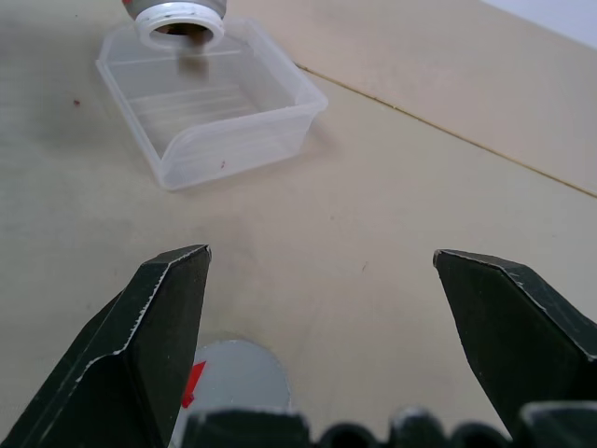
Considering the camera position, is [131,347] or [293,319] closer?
[131,347]

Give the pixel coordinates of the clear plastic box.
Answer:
(233, 120)

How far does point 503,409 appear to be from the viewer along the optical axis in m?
0.073

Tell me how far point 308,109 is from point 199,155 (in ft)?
0.251

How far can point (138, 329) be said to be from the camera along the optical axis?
61 millimetres

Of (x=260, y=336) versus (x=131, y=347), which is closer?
(x=131, y=347)

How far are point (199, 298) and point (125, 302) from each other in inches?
1.19

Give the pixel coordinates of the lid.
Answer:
(233, 374)

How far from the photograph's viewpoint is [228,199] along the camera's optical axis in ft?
0.733

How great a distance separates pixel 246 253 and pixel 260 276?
0.016 meters

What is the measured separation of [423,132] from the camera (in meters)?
0.326

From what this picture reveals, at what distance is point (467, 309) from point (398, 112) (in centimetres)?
28.1

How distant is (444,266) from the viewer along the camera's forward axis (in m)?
0.098

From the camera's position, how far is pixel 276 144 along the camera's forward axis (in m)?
0.240

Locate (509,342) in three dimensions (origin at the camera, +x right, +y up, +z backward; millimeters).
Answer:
(43, -24, -72)

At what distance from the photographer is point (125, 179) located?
0.213 metres

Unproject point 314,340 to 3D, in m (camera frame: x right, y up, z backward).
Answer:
(0.011, -0.058, -0.179)

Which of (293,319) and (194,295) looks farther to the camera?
(293,319)

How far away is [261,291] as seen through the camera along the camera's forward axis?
19.1cm
